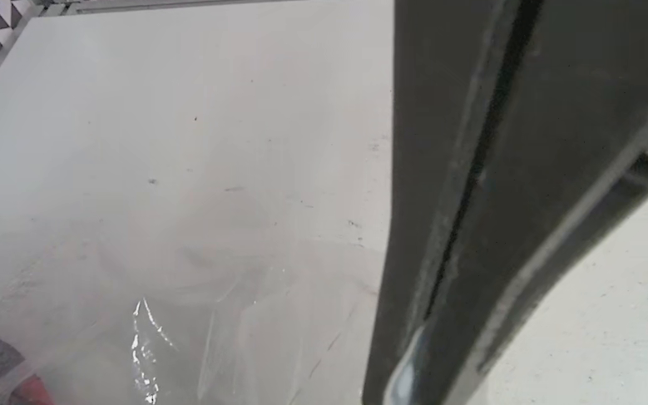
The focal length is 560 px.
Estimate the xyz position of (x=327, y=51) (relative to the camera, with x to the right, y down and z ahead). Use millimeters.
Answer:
(5, -130, 498)

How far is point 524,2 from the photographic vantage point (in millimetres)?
67

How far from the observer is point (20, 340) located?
0.38m

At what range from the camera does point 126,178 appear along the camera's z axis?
475 millimetres

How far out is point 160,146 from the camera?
1.584ft

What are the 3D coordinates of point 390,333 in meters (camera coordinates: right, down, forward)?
(0.011, 0.019, 0.092)

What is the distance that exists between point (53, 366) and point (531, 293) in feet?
1.12

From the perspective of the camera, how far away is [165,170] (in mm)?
470

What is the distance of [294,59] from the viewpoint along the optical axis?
502mm

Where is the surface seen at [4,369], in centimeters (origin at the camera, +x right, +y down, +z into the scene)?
(-19.3, 9.2, 35.9)

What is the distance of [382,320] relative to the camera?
93 millimetres

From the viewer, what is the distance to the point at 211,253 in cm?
41.1

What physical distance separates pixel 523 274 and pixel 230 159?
396 millimetres

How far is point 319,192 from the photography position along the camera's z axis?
0.43 meters
